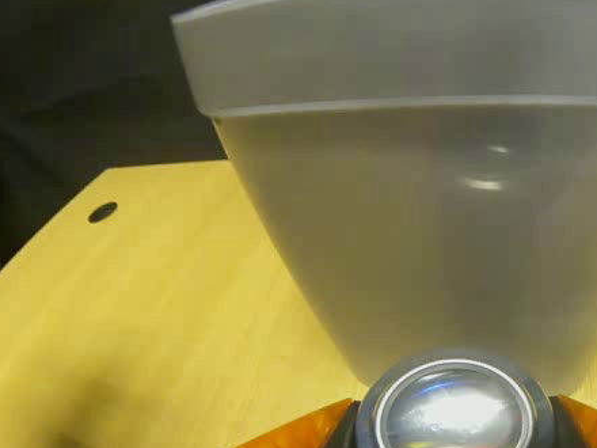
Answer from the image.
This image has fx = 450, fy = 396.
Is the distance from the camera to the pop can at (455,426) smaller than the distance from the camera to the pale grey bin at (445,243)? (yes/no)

Yes.

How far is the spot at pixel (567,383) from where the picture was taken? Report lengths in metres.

0.237

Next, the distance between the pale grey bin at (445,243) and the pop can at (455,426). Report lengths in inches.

3.6

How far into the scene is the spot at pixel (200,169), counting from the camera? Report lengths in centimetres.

70.6

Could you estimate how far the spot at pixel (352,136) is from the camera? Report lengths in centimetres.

15.3

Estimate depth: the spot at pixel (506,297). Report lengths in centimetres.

18.9

